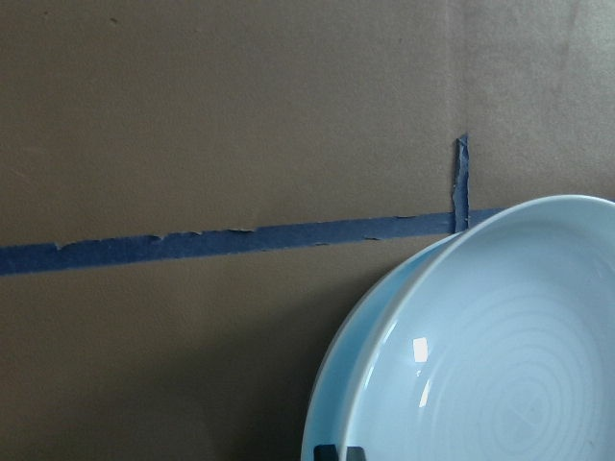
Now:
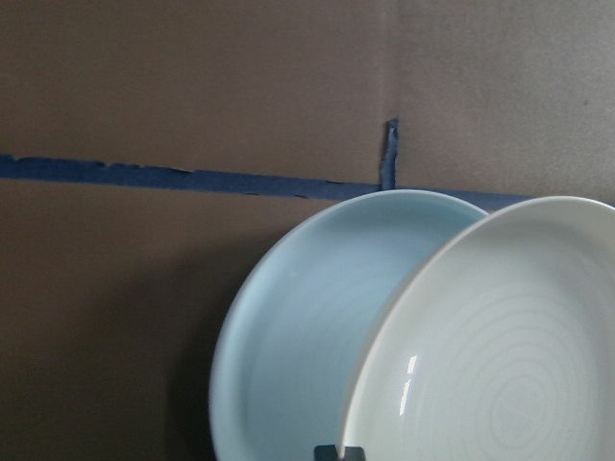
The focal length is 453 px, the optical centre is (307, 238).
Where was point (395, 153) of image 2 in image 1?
[467, 174]
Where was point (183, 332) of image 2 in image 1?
[263, 406]
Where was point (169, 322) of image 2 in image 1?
[248, 397]
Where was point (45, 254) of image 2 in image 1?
[107, 348]
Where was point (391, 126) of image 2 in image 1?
[461, 144]
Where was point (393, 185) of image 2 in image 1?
[466, 210]
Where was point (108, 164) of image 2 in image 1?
[162, 236]
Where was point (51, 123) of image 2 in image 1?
[92, 199]
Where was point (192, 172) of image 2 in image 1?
[254, 230]
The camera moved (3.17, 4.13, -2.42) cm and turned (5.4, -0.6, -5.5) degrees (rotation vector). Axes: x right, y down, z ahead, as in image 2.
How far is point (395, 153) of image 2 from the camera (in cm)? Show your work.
Match in image 1: (467, 174)
Lens distortion: small
With the camera's turn undone = (467, 174) rotated by (-5.4, 0.6, 5.5) degrees = (475, 233)
Parallax in x = 475 - 395 = 80 px
Pixels from centre = 475 - 307 = 168 px
Depth = (focal length × move right - pixels from centre × move ahead) / parallax = (453 × 3.17 - 168 × (-2.42)) / 80 = (1436.01 - (-406.56)) / 80 = 1842.57 / 80 = 23.0 cm
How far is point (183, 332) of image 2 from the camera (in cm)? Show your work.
Match in image 1: (263, 406)
Lens distortion: small
With the camera's turn undone = (263, 406) rotated by (-5.4, 0.6, 5.5) degrees = (247, 451)
Parallax in y = 451 - 332 = 119 px
Pixels from centre = 451 - 238 = 213 px
Depth = (focal length × move down - pixels from centre × move ahead) / parallax = (453 × 4.13 - 213 × (-2.42)) / 119 = (1870.89 - (-515.46)) / 119 = 2386.35 / 119 = 20.1 cm
